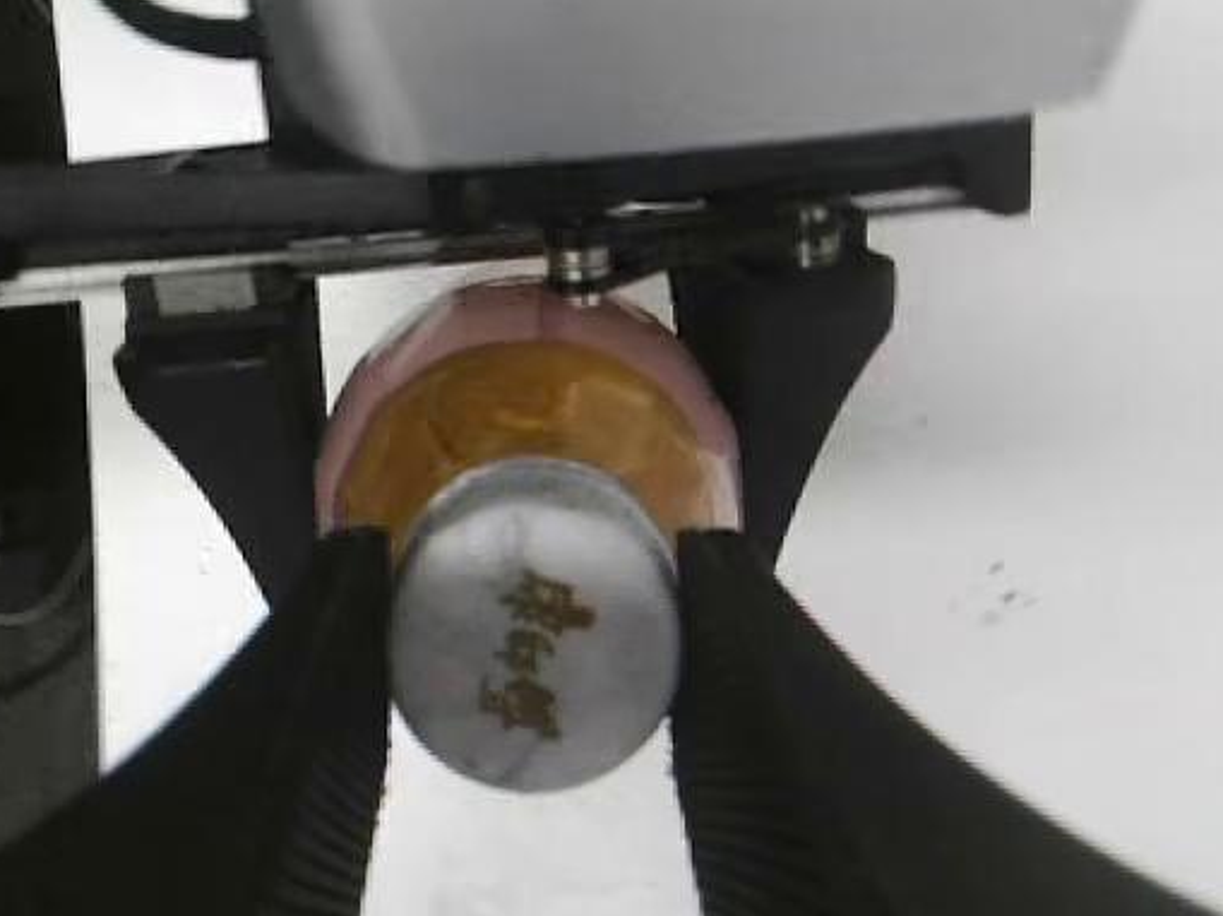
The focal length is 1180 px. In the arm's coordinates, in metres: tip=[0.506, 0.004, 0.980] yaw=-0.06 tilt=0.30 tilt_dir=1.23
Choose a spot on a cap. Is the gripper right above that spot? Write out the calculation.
Cap: at (534, 647)
Going straight down, the gripper lands at: (537, 623)
Gap right in the image: about -0.001 m
Gap up in the image: about 0.000 m
Image right, in the arm's axes = (cos(yaw), sin(yaw)) = (cos(-0.06), sin(-0.06)) = (0.998, -0.060)
Image up, in the arm's axes = (-sin(yaw), cos(yaw)) = (0.060, 0.998)
Move = gap right * image right + gap up * image up = -0.001 * (0.998, -0.060) + 0.000 * (0.060, 0.998) = (-0.001, 0.000) m
Goal = tip + move = (0.506, 0.004) + (-0.001, 0.000) = (0.505, 0.004) m
Distance to move = sqrt((-0.001)^2 + 0.000^2) = 0.001 m
Lined up (within 0.02 m)? 0.001 < 0.02, so yes
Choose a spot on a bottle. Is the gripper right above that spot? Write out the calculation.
Bottle: at (529, 438)
Going straight down, the gripper lands at: (537, 623)
Gap right in the image: about 0.001 m
Gap up in the image: about 0.015 m
Image right, in the arm's axes = (cos(yaw), sin(yaw)) = (cos(-0.06), sin(-0.06)) = (0.998, -0.060)
Image up, in the arm's axes = (-sin(yaw), cos(yaw)) = (0.060, 0.998)
Move = gap right * image right + gap up * image up = 0.001 * (0.998, -0.060) + 0.015 * (0.060, 0.998) = (0.002, 0.015) m
Goal = tip + move = (0.506, 0.004) + (0.002, 0.015) = (0.508, 0.019) m
Distance to move = sqrt(0.002^2 + 0.015^2) = 0.015 m
Lined up (within 0.02 m)? 0.015 < 0.02, so yes
